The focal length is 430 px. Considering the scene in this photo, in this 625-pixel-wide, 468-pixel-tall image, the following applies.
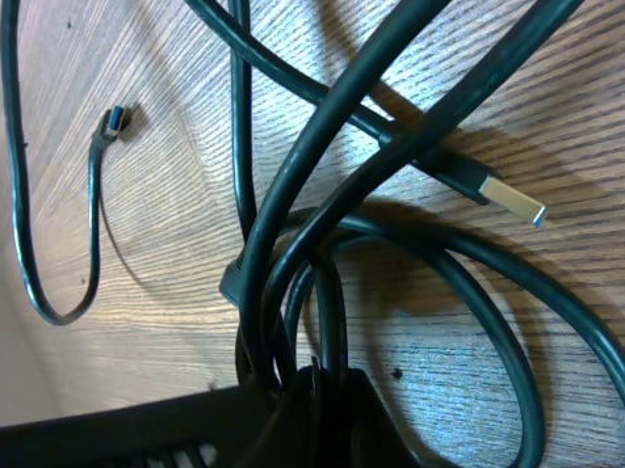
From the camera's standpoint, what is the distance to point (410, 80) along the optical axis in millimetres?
103

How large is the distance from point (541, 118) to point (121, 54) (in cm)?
18.4

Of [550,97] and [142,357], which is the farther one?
[142,357]

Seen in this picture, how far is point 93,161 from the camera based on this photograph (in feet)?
0.82

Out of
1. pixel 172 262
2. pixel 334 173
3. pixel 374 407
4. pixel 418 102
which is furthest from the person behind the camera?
pixel 172 262

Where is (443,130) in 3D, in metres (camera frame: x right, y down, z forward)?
(0.025, -0.020, 0.081)

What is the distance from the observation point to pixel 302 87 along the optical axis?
0.11 metres

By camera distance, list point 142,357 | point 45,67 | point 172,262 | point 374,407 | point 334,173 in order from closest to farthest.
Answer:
point 374,407
point 334,173
point 172,262
point 45,67
point 142,357

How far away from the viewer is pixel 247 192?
0.15 m

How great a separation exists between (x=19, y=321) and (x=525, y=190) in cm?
74.3

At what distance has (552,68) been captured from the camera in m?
0.08

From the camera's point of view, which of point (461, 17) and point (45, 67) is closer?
point (461, 17)

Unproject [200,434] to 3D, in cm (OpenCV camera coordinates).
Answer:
(-2.5, 4.4, 9.5)

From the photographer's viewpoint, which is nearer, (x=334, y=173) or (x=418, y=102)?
(x=418, y=102)

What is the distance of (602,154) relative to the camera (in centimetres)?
8.0

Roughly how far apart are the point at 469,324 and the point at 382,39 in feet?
0.25

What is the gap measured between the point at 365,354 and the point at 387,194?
2.30 inches

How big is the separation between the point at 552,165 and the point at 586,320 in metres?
0.03

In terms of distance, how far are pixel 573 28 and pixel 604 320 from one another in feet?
0.20

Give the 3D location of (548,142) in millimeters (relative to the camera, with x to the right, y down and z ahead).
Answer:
(49, -19, 86)

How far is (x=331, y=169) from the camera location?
12.9 cm

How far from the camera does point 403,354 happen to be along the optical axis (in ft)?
0.43

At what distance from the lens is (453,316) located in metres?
0.12
